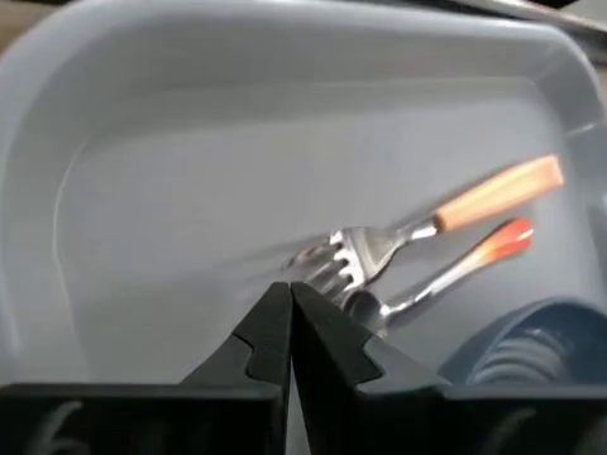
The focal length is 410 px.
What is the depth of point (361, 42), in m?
0.151
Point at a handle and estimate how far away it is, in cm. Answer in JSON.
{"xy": [529, 178], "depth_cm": 21.4}
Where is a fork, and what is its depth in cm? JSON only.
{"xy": [338, 264], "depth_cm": 14.3}
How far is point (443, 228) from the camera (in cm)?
17.9
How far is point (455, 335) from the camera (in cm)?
18.2
